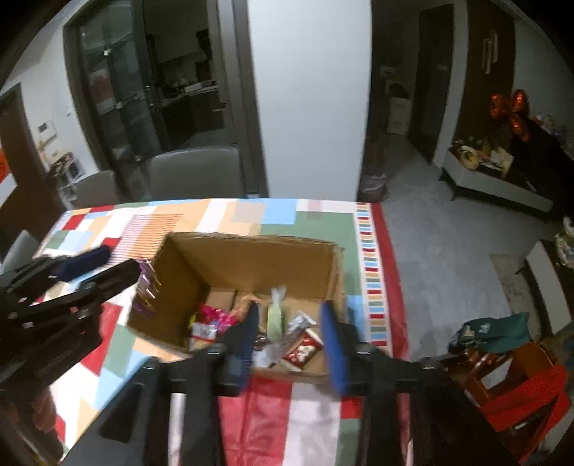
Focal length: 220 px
Prompt: From the camera's point of view, which is nearer: point <284, 192> or point <378, 314>?
Response: Point <378, 314>

Prompt: point <415, 243> further than 58 cm from cam
Reply YES or NO.
Response: YES

Prompt: Could you estimate how much farther point <432, 343> is from the camera than point <352, 294>? A rough figure will do.
Response: 55 cm

